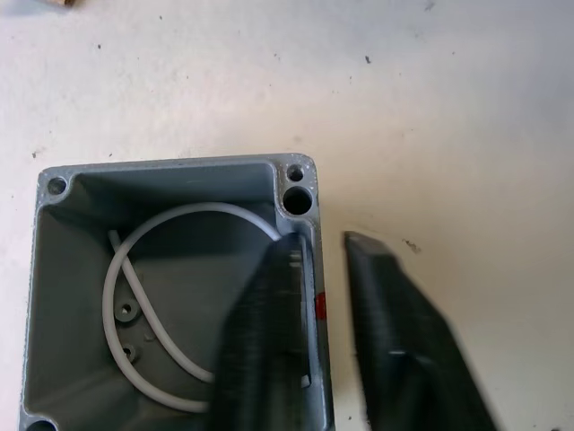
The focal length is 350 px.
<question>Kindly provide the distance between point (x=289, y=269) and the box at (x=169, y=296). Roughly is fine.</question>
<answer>About 0.06 m, straight-line.</answer>
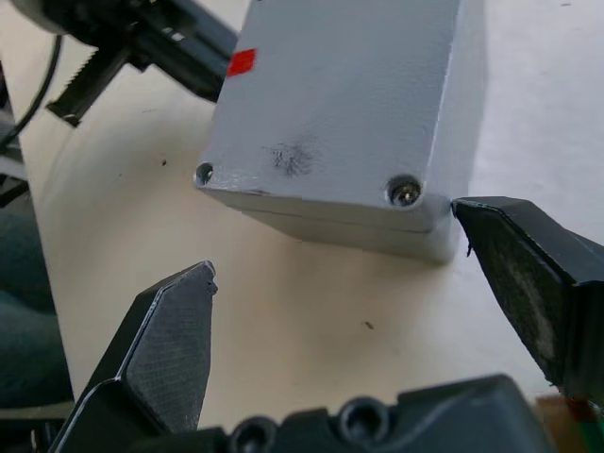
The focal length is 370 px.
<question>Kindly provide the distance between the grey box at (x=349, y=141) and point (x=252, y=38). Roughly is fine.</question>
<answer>About 0.06 m, straight-line.</answer>
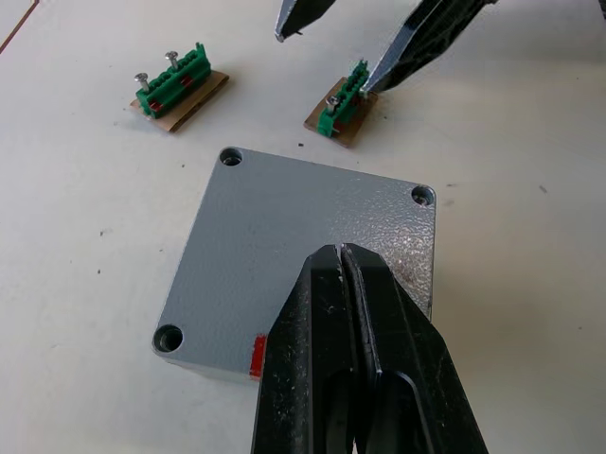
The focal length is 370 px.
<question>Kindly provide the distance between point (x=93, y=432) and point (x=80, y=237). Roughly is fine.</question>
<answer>About 0.08 m, straight-line.</answer>
